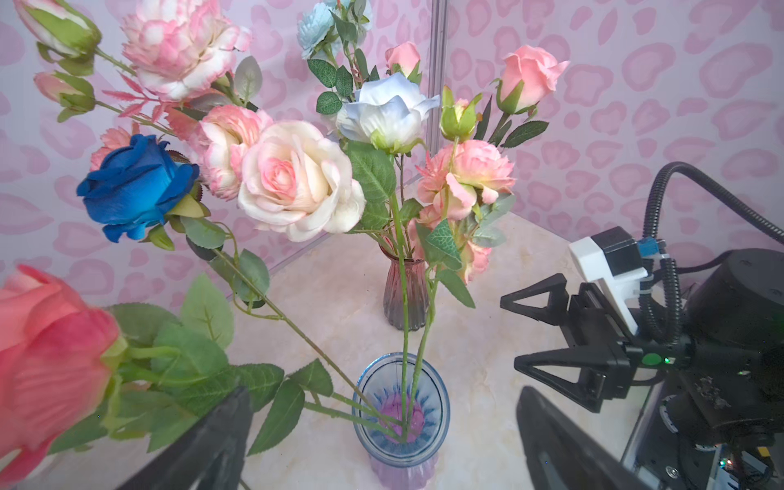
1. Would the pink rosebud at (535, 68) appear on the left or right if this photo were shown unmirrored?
Right
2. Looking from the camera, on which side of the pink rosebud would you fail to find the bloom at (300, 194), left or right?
Right
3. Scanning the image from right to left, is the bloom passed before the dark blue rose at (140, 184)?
Yes
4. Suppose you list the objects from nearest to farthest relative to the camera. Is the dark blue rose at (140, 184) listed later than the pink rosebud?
No
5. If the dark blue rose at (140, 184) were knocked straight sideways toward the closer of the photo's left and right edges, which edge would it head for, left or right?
Left
